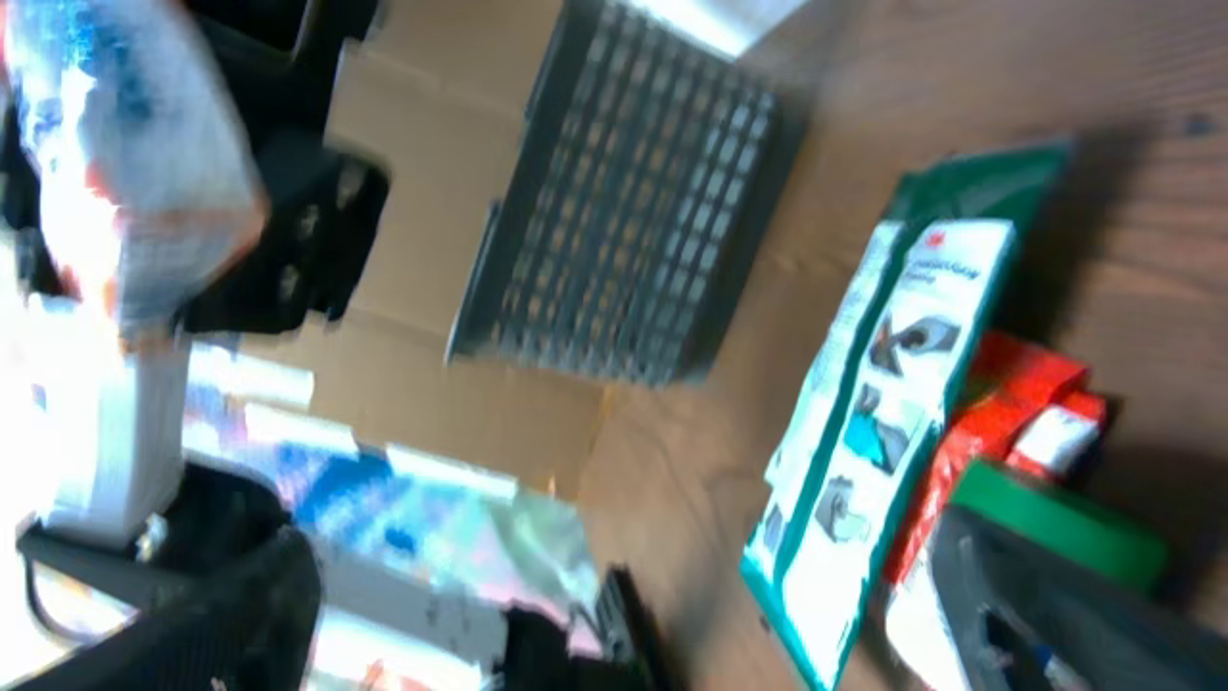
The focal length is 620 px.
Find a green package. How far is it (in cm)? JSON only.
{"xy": [885, 381], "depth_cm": 32.7}
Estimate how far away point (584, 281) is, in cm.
63.3
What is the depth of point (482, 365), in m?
1.06
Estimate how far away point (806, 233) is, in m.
0.58
